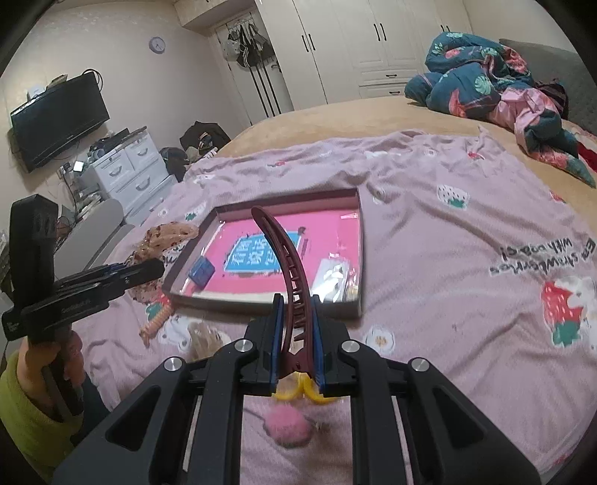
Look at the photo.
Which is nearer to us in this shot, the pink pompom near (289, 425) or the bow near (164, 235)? pink pompom
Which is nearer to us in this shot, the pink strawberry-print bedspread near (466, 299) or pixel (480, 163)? pink strawberry-print bedspread near (466, 299)
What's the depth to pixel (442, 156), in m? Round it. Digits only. 0.45
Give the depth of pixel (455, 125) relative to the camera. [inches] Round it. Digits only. 25
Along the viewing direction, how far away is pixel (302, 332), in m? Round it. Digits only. 0.10
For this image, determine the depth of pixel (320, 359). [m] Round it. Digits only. 0.07
